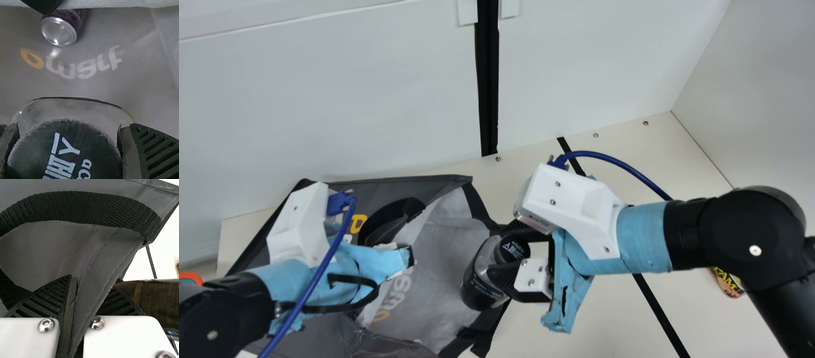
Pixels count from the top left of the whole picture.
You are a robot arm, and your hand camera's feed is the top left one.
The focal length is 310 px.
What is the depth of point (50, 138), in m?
0.096
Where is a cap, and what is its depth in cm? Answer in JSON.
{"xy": [64, 177], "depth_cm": 9.5}
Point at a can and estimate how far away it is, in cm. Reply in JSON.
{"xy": [59, 28], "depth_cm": 42.7}
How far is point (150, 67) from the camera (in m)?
0.358
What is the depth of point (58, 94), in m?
0.397
